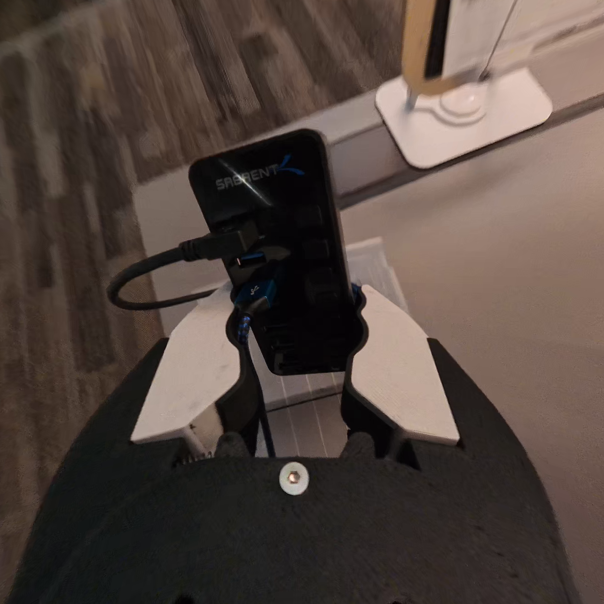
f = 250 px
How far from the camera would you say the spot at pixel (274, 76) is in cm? 136.4 centimetres.
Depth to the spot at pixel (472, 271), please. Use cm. 34.8 centimetres.
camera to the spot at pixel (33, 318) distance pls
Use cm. 125.9 centimetres.
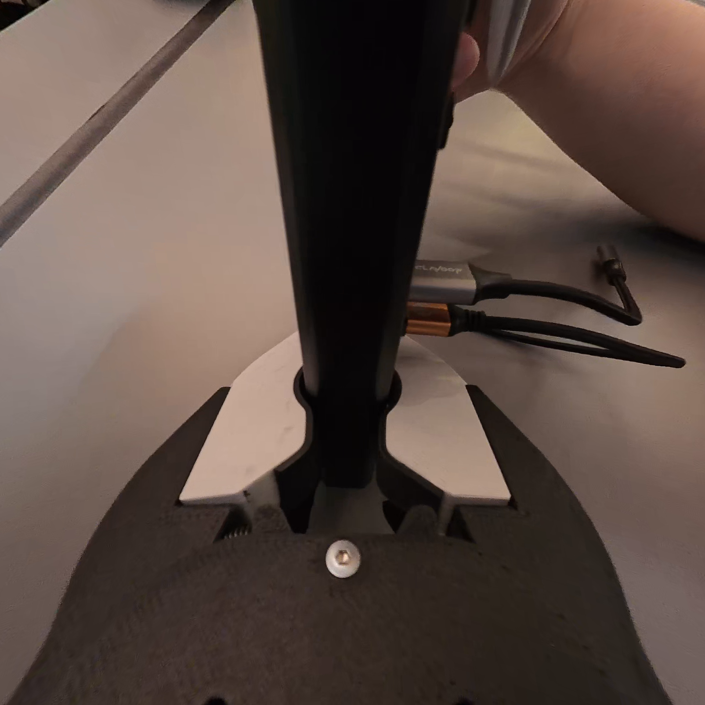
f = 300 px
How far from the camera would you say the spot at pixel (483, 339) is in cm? 18.0 centimetres.
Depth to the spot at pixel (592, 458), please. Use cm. 15.4 centimetres.
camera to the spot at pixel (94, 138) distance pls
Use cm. 23.4 centimetres.
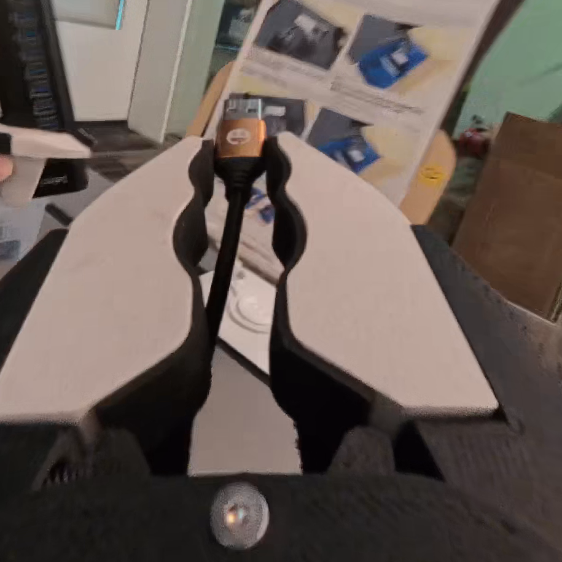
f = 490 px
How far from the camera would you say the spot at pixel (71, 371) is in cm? 7.1 centimetres.
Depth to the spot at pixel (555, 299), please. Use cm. 271.4 centimetres.
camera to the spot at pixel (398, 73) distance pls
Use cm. 52.0 centimetres.
